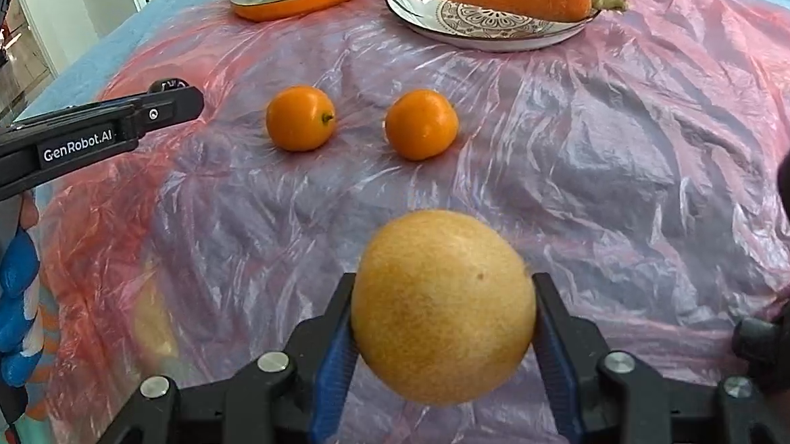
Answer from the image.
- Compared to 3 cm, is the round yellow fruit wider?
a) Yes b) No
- a
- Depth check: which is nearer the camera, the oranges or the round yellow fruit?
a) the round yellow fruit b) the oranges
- a
